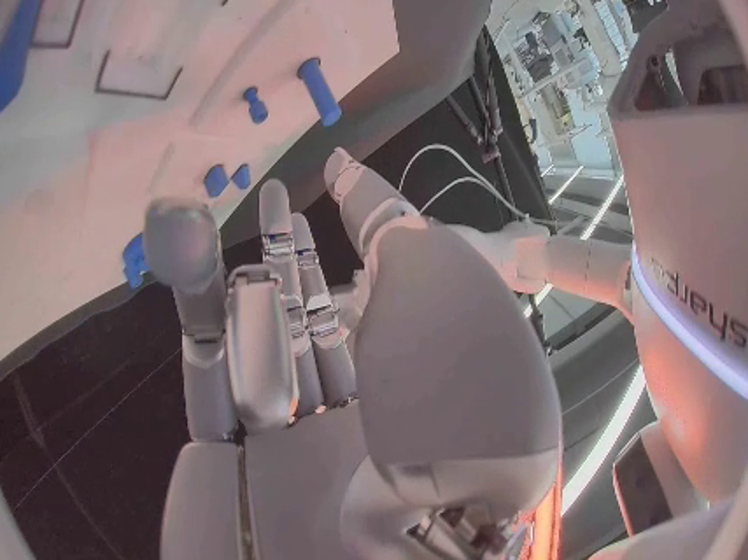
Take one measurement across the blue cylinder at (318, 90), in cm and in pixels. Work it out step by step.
True size ≈ 4.7 cm
Endpoints: (306, 62), (333, 123)
Size in the image = √((333 − 306)² + (123 − 62)²) = 67 px
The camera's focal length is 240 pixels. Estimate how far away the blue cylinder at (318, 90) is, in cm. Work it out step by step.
Depth = focal length × true size ÷ size in the image = 240 × 4.7 ÷ 67 = 16.8 cm
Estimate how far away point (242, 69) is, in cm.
12.1
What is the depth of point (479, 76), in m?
0.545
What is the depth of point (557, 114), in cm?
230.5
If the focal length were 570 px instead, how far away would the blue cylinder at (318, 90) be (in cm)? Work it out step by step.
Depth = focal length × true size ÷ size in the image = 570 × 4.7 ÷ 67 = 40.0 cm
